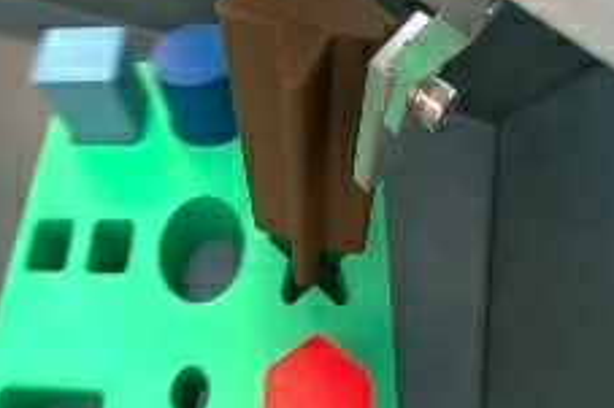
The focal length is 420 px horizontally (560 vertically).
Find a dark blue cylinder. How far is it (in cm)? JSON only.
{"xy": [190, 63], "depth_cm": 24.6}
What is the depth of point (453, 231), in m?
0.309
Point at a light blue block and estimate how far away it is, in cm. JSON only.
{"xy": [90, 79], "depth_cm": 24.4}
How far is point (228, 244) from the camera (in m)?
0.304
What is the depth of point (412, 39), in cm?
10.0
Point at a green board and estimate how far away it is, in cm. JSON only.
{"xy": [93, 320], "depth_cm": 24.2}
